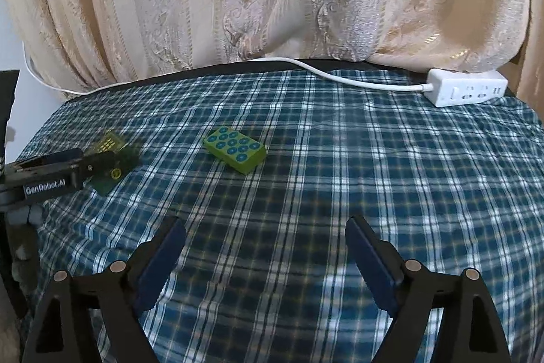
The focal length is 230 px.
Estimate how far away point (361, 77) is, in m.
0.310
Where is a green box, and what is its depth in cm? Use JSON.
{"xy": [235, 148], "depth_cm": 21.6}
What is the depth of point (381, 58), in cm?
29.5
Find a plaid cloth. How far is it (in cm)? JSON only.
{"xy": [264, 294], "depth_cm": 13.2}
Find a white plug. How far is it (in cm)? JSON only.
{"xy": [451, 87], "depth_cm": 21.9}
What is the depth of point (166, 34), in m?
0.368
